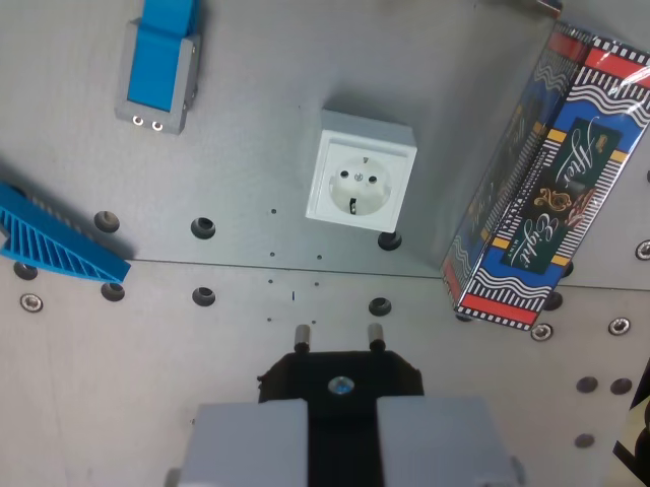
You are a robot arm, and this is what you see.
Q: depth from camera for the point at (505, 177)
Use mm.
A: Around 399 mm
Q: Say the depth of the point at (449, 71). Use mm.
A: Around 407 mm
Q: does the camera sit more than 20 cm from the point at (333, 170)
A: Yes
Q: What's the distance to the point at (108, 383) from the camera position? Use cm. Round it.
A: Around 51 cm
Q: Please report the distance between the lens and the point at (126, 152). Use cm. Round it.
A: Around 43 cm
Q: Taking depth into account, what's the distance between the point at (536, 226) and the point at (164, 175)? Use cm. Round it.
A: Around 26 cm
